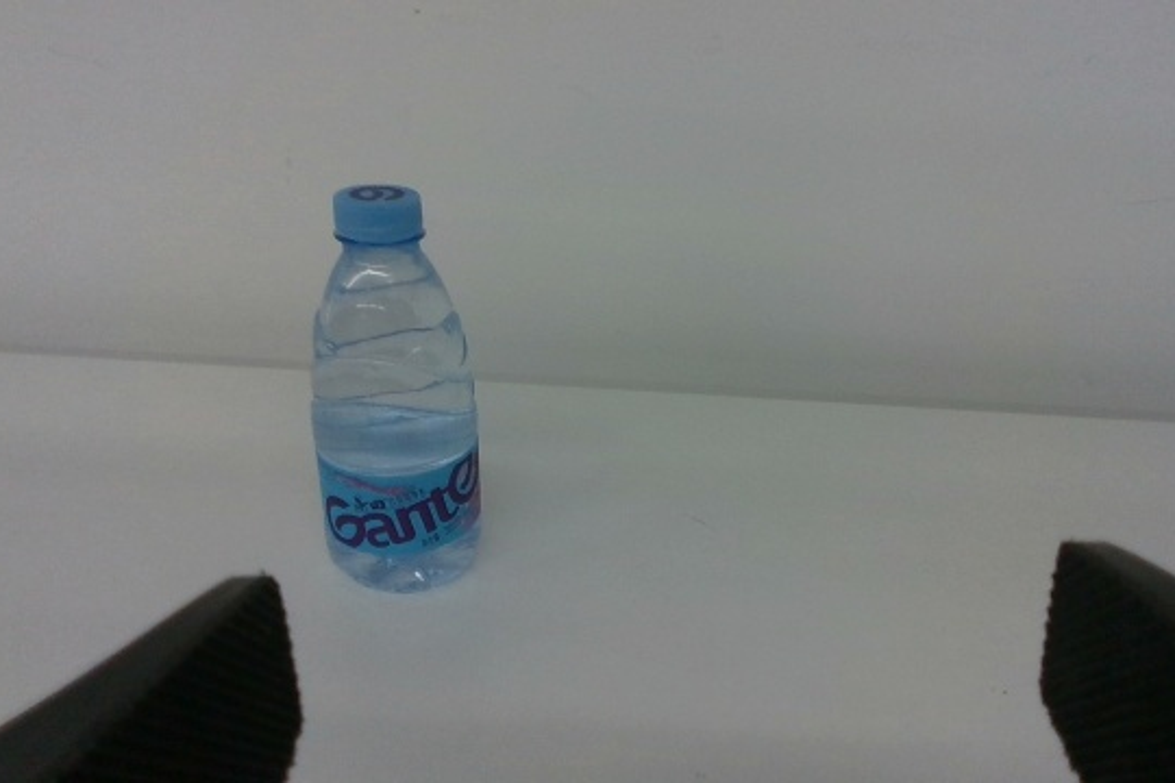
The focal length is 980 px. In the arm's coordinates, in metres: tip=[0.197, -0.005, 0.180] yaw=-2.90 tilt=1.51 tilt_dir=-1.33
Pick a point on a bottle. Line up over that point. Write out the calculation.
Bottle: at (390, 373)
Where the gripper would land: below the image
Gap right in the image ≈ -0.100 m
Gap up in the image ≈ 0.265 m
Image right, in the arm's axes = (cos(yaw), sin(yaw)) = (cos(-2.90), sin(-2.90)) = (-0.971, -0.239)
Image up, in the arm's axes = (-sin(yaw), cos(yaw)) = (0.239, -0.971)
Move = gap right · image right + gap up · image up = -0.100 · (-0.971, -0.239) + 0.265 · (0.239, -0.971) = (0.160, -0.233) m
Goal = tip + move = (0.197, -0.005) + (0.160, -0.233) = (0.357, -0.238) m
Distance to move = √(0.160² + (-0.233)²) = 0.283 m
Already lined up (within 0.02 m)? 0.283 ≥ 0.02, so no
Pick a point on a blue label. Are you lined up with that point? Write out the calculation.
Blue label: at (397, 514)
Where the gripper would land: below the image
Gap right in the image ≈ -0.097 m
Gap up in the image ≈ 0.259 m
Image right, in the arm's axes = (cos(yaw), sin(yaw)) = (cos(-2.90), sin(-2.90)) = (-0.971, -0.239)
Image up, in the arm's axes = (-sin(yaw), cos(yaw)) = (0.239, -0.971)
Move = gap right · image right + gap up · image up = -0.097 · (-0.971, -0.239) + 0.259 · (0.239, -0.971) = (0.156, -0.228) m
Goal = tip + move = (0.197, -0.005) + (0.156, -0.228) = (0.353, -0.233) m
Distance to move = √(0.156² + (-0.228)²) = 0.276 m
Lined up (within 0.02 m)? 0.276 ≥ 0.02, so no
